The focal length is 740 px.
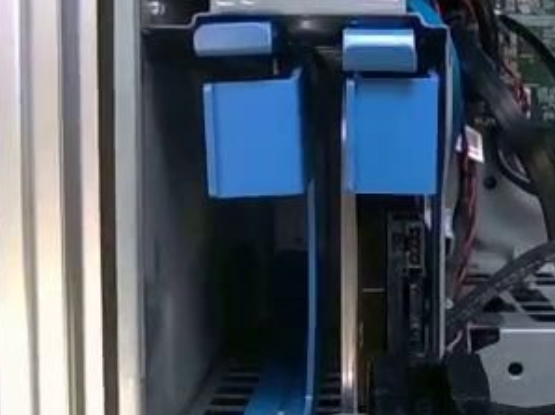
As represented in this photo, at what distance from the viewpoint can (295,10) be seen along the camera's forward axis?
16.4 centimetres

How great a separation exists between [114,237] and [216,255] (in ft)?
0.30

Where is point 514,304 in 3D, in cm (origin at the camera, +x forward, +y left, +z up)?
(23.9, -7.9, -3.2)

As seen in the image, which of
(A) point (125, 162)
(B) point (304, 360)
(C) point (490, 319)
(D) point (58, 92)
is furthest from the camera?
(D) point (58, 92)

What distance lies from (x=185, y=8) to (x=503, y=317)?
0.14 m

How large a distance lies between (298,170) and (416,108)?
3.0cm

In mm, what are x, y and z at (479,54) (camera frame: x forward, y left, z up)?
(204, -58, 44)

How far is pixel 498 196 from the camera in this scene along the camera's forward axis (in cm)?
30.7

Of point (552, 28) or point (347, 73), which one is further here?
point (552, 28)

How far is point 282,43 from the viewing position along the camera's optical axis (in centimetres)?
16.9

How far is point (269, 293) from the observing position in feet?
1.02

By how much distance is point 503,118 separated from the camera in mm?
194

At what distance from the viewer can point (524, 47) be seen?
287mm

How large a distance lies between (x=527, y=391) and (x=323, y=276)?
0.249 ft

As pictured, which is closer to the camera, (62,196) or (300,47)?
(300,47)

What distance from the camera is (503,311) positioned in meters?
0.23

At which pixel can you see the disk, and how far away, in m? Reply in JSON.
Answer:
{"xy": [390, 133], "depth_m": 0.164}

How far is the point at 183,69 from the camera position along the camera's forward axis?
0.18m
